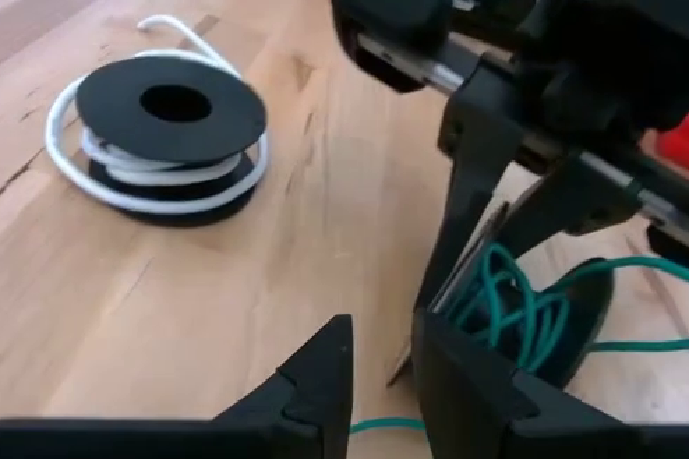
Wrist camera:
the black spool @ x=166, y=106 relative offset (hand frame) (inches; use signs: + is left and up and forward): +3.1, +2.0, +3.6
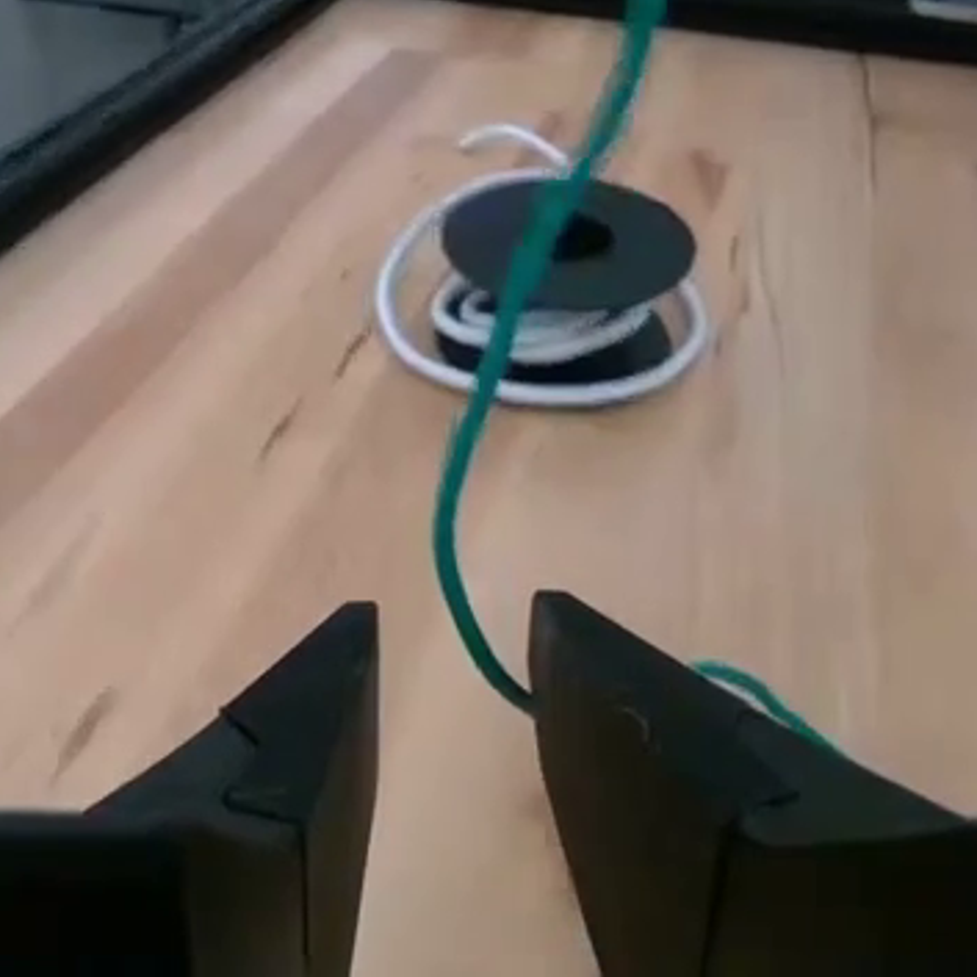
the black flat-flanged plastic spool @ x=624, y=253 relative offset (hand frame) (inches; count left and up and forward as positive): -2.1, +1.3, +5.7
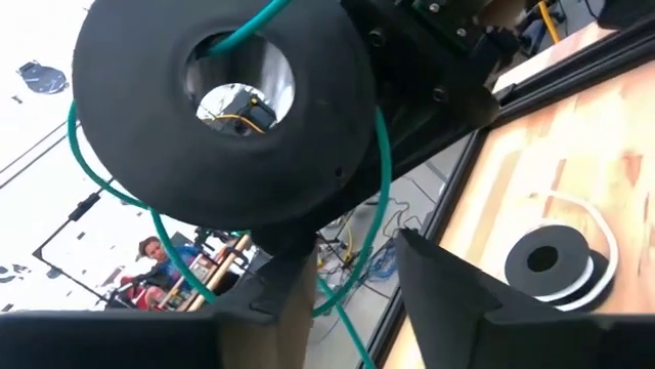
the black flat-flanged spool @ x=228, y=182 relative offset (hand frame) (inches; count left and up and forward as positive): +1.3, +1.2, -1.0
